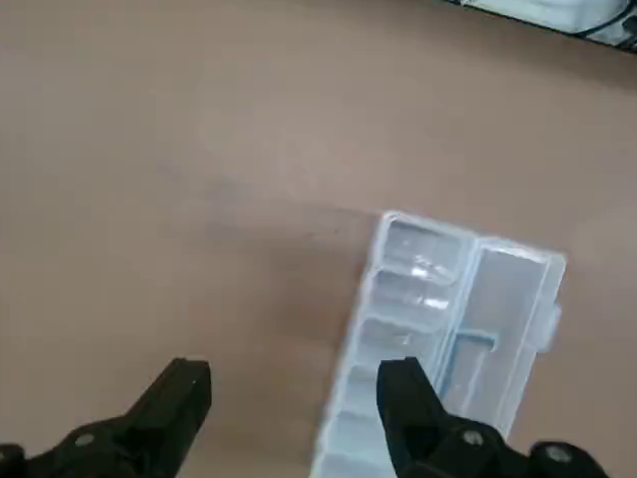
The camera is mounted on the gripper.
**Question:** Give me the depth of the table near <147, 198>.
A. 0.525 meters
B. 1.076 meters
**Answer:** A

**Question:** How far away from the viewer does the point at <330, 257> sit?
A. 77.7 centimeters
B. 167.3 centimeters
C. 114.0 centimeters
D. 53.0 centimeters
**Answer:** D

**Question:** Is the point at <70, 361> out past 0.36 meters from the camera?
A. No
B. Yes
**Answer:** B

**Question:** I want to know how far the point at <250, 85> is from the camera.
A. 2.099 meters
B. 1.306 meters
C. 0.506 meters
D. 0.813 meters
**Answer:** C

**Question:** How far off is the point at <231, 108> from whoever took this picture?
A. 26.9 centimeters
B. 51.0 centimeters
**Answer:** B

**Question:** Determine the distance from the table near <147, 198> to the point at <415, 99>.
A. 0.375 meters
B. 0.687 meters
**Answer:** A

